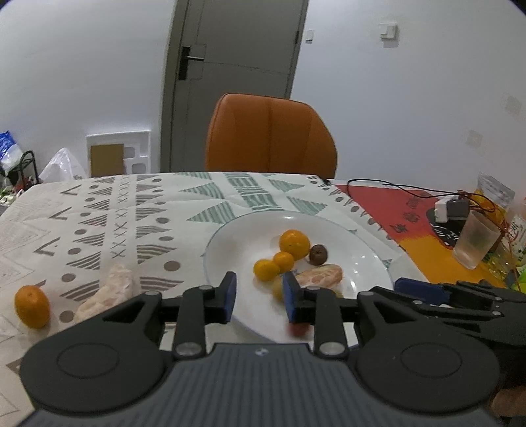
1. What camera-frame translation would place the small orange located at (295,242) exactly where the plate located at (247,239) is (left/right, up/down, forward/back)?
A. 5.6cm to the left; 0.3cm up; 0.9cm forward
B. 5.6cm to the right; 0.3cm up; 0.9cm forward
A
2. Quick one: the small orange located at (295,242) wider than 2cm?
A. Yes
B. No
A
